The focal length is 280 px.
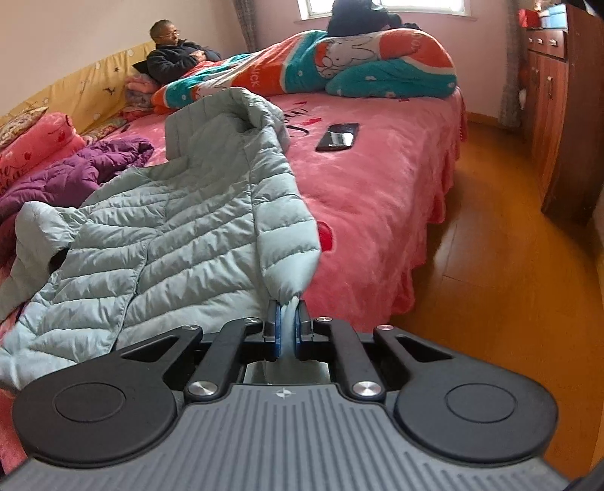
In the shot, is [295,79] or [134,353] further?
[295,79]

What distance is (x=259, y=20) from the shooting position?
75.55 inches

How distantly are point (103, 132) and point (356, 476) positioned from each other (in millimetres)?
1871

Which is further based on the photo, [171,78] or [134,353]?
[171,78]

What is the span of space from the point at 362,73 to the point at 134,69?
1.79m

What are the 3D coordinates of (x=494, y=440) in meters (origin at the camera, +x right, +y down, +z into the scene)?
(0.042, 0.040, 0.038)

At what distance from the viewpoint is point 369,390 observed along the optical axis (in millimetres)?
61

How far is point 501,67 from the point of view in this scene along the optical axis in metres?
1.17

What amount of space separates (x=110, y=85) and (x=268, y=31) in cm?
144.4

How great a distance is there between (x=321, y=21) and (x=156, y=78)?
135.5 centimetres

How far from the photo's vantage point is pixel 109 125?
1343mm

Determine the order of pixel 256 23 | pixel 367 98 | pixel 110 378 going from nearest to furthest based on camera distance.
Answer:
pixel 110 378 < pixel 367 98 < pixel 256 23

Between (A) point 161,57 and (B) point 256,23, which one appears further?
(B) point 256,23

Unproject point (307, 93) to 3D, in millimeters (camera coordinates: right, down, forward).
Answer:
(36, -483, 782)

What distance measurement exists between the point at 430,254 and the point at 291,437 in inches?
35.12

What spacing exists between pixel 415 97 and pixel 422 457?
0.71 m

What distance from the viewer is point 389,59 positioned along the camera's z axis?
543 mm

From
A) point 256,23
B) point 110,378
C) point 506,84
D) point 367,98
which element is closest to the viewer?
point 110,378

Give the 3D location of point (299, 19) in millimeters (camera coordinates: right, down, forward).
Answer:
(38, -1899, 1758)

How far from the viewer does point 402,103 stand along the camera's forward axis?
1.846 feet

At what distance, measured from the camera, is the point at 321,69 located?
69.3 centimetres

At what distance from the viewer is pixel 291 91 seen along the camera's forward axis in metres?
0.79

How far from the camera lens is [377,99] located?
1.998 ft
